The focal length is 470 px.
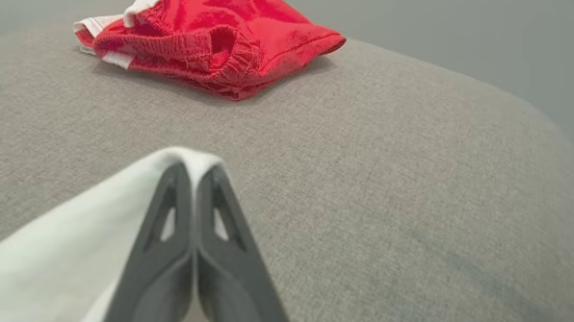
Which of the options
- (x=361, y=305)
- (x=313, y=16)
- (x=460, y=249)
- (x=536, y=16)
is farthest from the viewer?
(x=313, y=16)

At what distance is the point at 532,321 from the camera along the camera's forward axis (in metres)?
0.243

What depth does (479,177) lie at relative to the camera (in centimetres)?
32.7

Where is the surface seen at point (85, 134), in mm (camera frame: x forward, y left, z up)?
(266, 120, 16)

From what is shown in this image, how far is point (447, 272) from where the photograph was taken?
25.4 cm

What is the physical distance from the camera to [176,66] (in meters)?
0.318

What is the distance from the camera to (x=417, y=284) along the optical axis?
0.797 feet

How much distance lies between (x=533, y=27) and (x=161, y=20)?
2.455 ft

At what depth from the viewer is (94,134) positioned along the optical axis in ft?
0.877

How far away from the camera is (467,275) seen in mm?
256

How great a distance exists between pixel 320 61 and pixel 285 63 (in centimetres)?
7.3

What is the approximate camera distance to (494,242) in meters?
0.279

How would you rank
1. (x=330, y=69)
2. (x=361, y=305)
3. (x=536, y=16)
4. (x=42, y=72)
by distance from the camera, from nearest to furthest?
1. (x=361, y=305)
2. (x=42, y=72)
3. (x=330, y=69)
4. (x=536, y=16)

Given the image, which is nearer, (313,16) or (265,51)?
(265,51)

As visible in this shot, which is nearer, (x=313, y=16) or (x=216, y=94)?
(x=216, y=94)

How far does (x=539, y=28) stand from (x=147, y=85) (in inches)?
30.60

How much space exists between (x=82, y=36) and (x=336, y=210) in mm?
242

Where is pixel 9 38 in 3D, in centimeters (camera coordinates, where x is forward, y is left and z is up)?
(36.6, 23.6, 10.5)

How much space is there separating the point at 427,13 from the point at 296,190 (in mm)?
752

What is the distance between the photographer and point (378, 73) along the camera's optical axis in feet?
1.396

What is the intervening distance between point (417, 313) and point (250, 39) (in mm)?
209

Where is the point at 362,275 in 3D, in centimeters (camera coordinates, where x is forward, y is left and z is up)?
(23.6, -3.5, -5.5)
